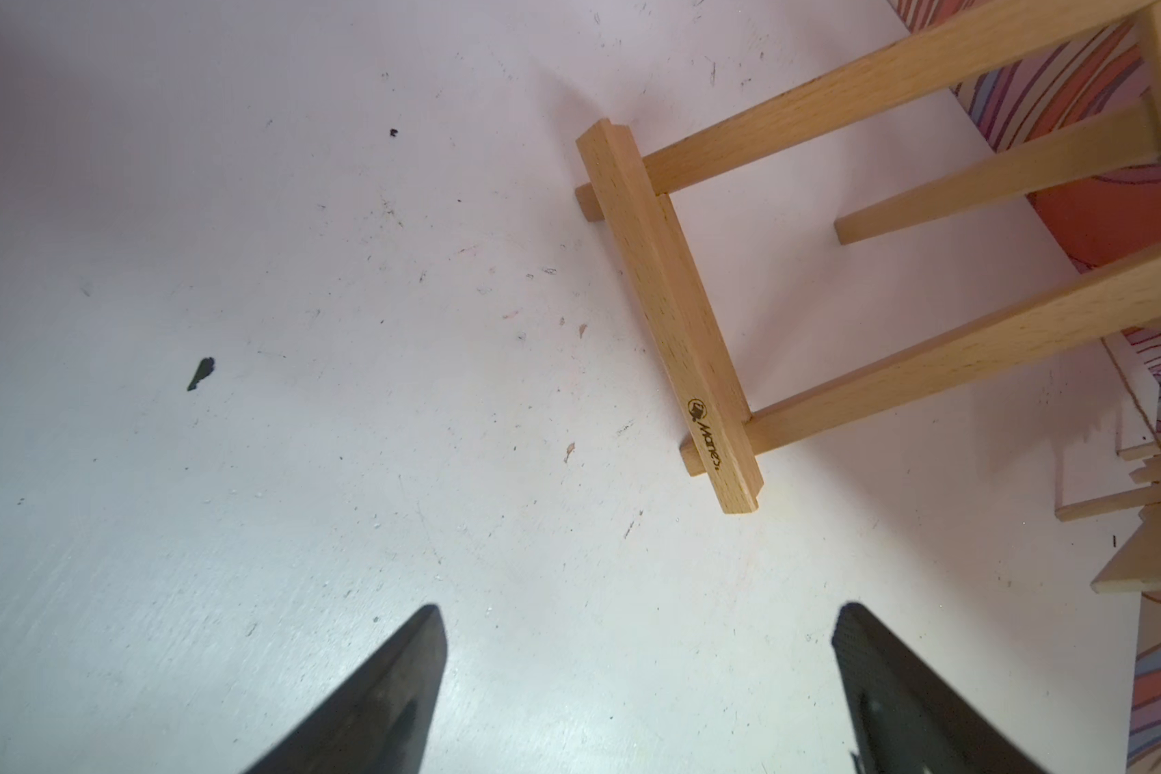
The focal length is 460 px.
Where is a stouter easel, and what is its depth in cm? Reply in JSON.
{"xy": [625, 195], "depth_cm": 21.2}
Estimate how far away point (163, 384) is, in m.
0.18
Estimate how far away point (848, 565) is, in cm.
33.6
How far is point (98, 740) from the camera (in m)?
0.16
